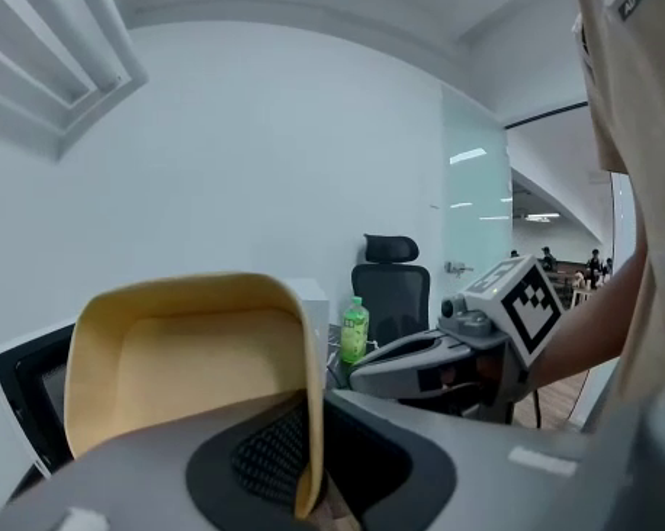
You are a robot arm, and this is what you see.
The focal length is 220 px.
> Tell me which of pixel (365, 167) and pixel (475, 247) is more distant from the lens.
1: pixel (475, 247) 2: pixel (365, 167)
1
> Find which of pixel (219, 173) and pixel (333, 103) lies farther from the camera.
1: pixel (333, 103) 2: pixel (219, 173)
1
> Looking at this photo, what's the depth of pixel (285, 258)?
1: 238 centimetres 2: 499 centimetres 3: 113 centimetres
3
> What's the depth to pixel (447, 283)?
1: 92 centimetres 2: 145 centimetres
2
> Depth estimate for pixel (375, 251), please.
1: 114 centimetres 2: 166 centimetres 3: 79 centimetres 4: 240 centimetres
1
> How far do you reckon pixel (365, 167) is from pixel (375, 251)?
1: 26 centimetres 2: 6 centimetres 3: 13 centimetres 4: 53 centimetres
4
